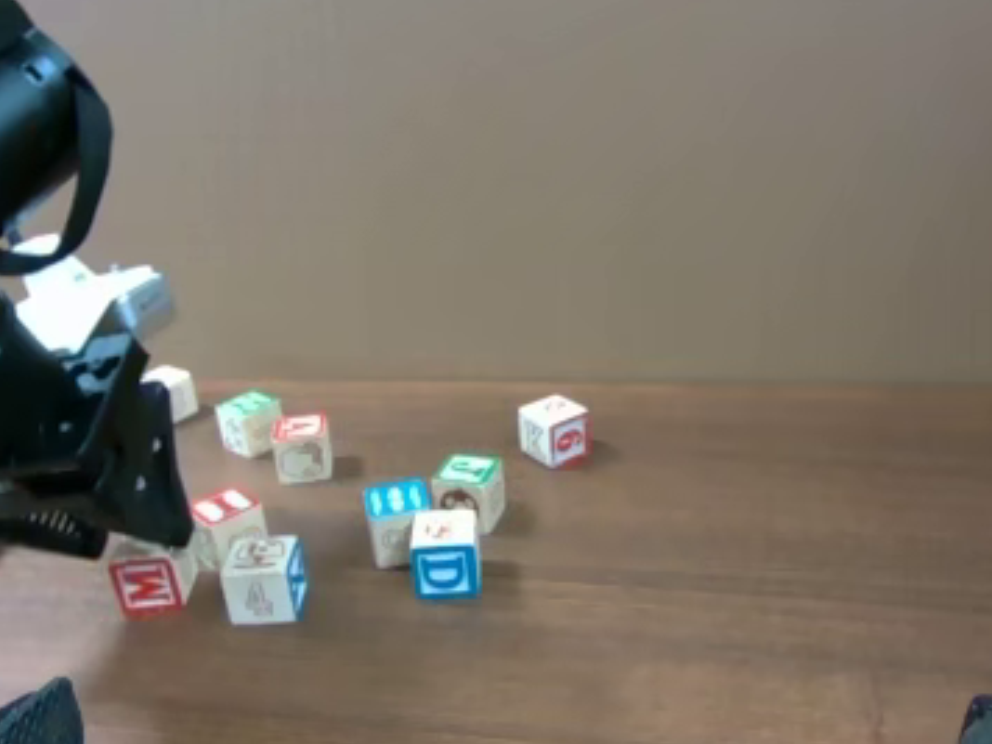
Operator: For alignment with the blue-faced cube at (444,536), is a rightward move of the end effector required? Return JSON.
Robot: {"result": false}
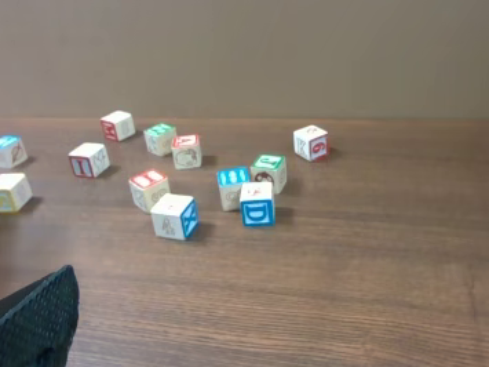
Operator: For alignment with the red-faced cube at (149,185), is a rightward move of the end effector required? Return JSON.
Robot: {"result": false}
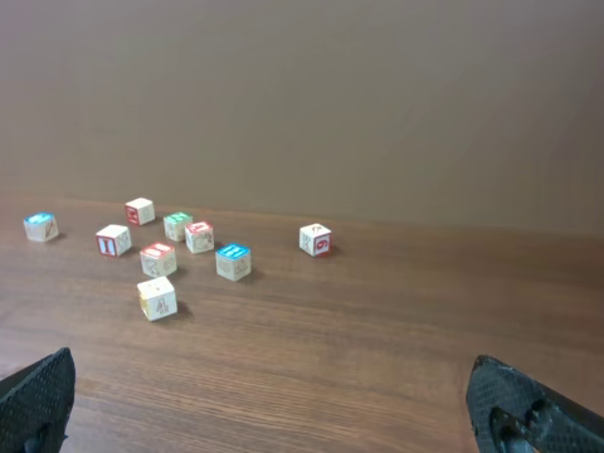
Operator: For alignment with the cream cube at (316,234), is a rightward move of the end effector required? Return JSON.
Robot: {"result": true}
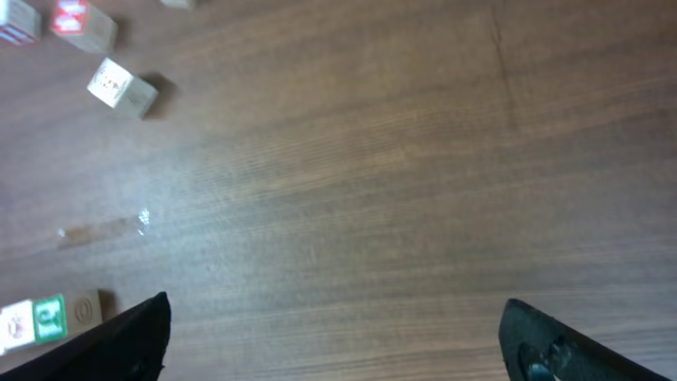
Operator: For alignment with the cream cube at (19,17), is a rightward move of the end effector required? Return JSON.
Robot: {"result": false}
